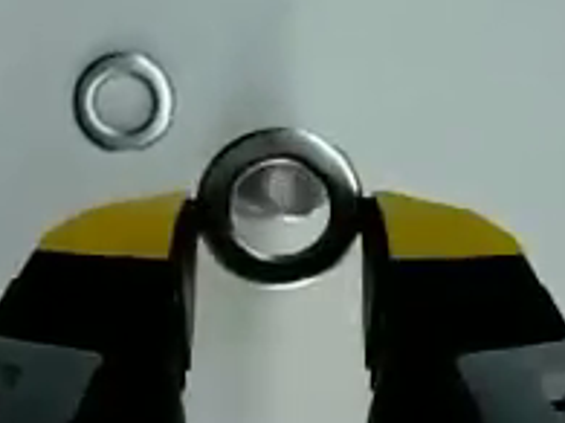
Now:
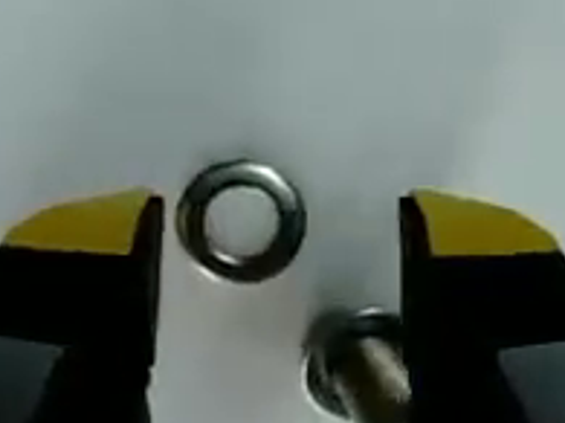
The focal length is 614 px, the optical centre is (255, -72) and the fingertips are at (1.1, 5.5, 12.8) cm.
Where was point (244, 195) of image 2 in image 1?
[118, 83]
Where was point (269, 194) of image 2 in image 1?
[142, 79]
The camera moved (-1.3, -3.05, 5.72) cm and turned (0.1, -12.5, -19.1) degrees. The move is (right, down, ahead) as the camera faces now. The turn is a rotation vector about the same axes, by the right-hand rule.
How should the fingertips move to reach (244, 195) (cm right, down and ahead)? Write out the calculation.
Match in image 1: (118, 83)
Lens distortion: too large to triangulate
Depth ≈ 16.6 cm
Right of the camera ≈ -0.3 cm
Down from the camera ≈ 7.8 cm
Offset = (right, down, depth) - fingertips = (-0.3, 7.8, 16.6) - (1.1, 5.5, 12.8) = (-1.4, 2.3, 3.8) cm
If I closed now, would that point be between the fingertips? no
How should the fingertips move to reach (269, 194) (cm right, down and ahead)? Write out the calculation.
Match in image 1: (142, 79)
Lens distortion: too large to triangulate
Depth ≈ 16.6 cm
Right of the camera ≈ 0.4 cm
Down from the camera ≈ 7.7 cm
Offset = (right, down, depth) - fingertips = (0.4, 7.7, 16.6) - (1.1, 5.5, 12.8) = (-0.7, 2.2, 3.8) cm
If I closed now, would that point be between the fingertips? no
